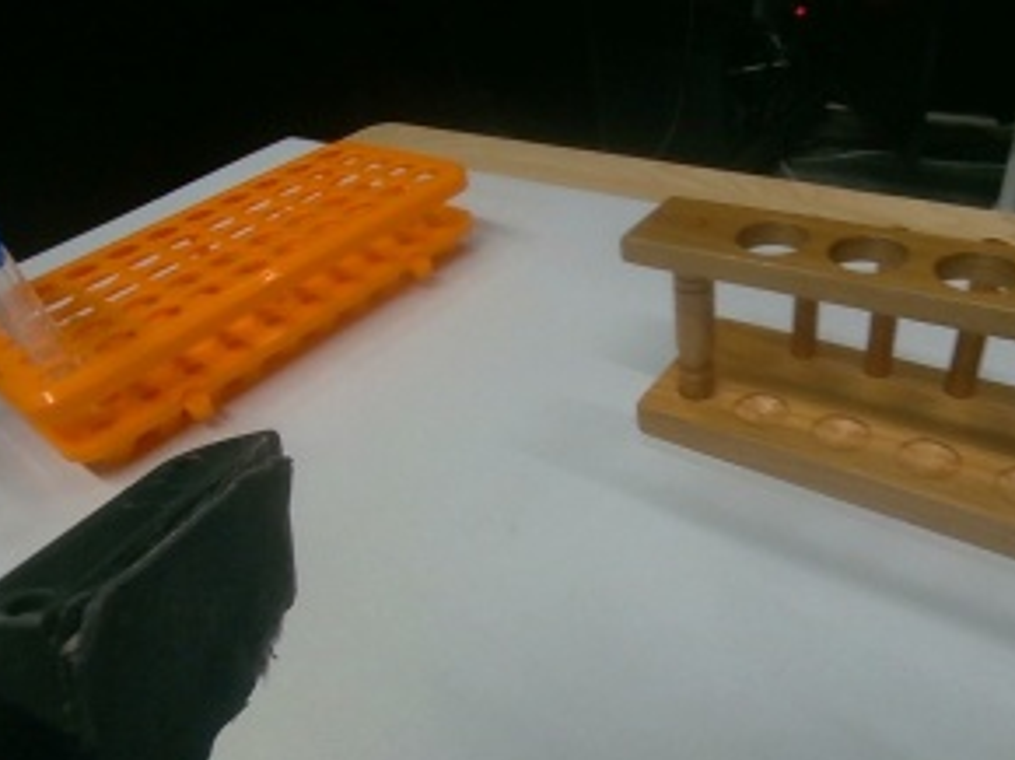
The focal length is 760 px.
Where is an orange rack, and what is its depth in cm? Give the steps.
Pixel: (208, 295)
Opposite edges: (12, 401), (459, 191)
Span in the image = sqrt((459 - 12)**2 + (401 - 191)**2) = 494 px
Actual span ~ 22.9 cm
Distance from the camera = focal length * actual span / span in the image = 760 * 22.9 / 494 = 35.2 cm
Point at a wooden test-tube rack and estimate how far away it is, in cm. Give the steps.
Pixel: (918, 439)
Opposite edges: (951, 534), (992, 243)
Span in the image = sqrt((992 - 951)**2 + (534 - 243)**2) = 294 px
Actual span ~ 9.1 cm
Distance from the camera = focal length * actual span / span in the image = 760 * 9.1 / 294 = 23.5 cm
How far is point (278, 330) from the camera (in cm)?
36.6
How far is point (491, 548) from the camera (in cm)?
26.8
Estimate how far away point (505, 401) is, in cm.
33.1
